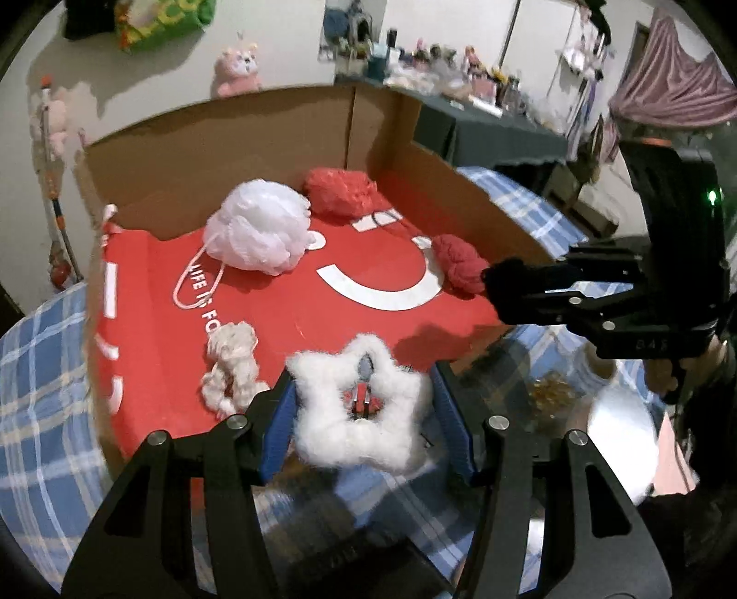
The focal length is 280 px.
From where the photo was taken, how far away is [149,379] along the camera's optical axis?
14.6cm

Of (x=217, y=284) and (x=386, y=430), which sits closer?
(x=386, y=430)

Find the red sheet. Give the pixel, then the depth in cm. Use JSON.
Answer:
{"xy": [286, 303], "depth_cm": 22.7}

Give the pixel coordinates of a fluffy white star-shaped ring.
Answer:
[359, 401]

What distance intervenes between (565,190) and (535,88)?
3.299ft

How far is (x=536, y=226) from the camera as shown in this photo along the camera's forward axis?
1.277ft

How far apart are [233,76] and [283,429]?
1075 millimetres

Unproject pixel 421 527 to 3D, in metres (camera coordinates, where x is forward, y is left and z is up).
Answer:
(0.138, -0.036, -0.153)

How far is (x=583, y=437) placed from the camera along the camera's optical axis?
0.06m

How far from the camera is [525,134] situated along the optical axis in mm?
901

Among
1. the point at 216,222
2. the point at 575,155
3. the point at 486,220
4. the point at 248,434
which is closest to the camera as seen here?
the point at 248,434

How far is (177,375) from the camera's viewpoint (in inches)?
6.58

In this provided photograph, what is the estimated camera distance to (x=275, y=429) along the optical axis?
77mm

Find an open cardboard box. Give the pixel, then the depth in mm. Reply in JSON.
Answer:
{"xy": [221, 152], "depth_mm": 226}

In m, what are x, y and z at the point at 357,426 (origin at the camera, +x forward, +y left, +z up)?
(0.095, 0.003, -0.048)

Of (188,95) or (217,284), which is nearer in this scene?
(217,284)

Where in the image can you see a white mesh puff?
(258, 230)

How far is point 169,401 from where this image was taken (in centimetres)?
14.8

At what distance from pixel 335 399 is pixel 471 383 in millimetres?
146

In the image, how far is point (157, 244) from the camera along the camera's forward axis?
236mm

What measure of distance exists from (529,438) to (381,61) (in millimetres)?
1239
